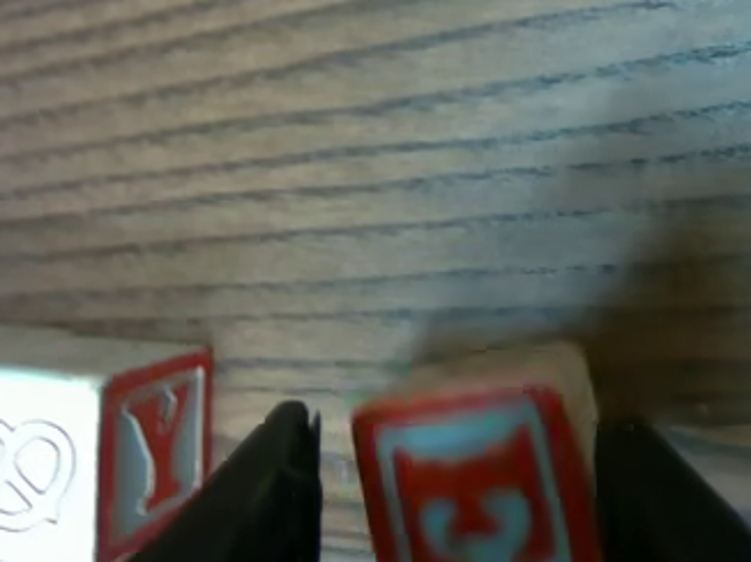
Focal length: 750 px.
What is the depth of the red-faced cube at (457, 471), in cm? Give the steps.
Actual span ≈ 2.6 cm
Edge pixels: (361, 474), (587, 467)
Span in pixels = √((587 - 361)² + (474 - 467)²) = 226 px
Depth = focal length · actual span / span in pixels = 750 · 2.6 / 226 = 8.6 cm
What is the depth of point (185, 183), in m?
0.144
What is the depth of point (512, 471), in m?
0.083
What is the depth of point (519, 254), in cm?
12.7
